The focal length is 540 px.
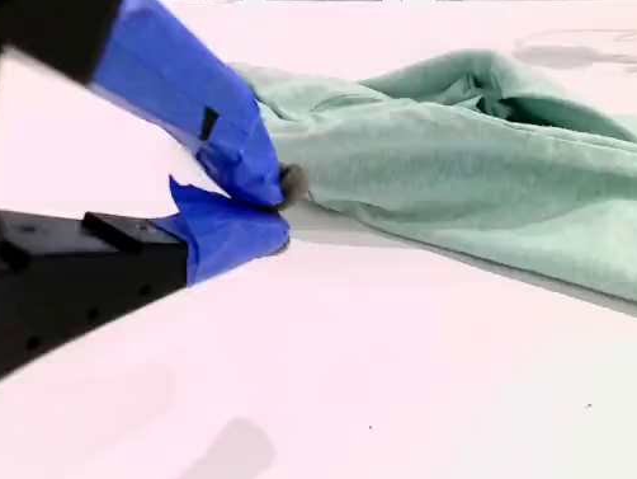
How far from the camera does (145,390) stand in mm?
171

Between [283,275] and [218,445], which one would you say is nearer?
[218,445]

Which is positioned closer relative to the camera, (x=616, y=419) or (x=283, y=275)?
(x=616, y=419)

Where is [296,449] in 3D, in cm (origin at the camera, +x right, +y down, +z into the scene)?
(-0.6, 6.0, 14.5)

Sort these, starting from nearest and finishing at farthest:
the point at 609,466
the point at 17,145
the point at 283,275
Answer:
the point at 609,466
the point at 283,275
the point at 17,145

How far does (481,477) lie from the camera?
0.432 ft

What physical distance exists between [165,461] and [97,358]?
0.06 m

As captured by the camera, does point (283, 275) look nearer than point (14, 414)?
No

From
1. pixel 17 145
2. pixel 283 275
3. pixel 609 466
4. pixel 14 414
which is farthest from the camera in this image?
pixel 17 145

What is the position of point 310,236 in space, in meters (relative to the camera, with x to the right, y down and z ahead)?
(-0.004, -0.001, 0.241)

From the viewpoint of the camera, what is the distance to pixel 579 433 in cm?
13.9

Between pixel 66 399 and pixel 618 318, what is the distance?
6.79 inches

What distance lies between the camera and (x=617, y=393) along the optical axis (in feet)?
0.48

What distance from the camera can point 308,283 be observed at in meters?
0.21

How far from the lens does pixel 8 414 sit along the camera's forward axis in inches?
6.68

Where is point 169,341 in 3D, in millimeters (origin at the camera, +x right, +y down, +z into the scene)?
(-51, 38, 190)

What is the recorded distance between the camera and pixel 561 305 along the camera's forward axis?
0.18 metres

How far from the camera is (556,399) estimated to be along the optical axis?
0.488ft

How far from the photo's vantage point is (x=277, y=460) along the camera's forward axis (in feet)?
0.47

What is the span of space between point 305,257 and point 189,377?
75 mm

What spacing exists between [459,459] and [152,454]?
0.08 m

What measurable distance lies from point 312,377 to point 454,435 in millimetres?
45
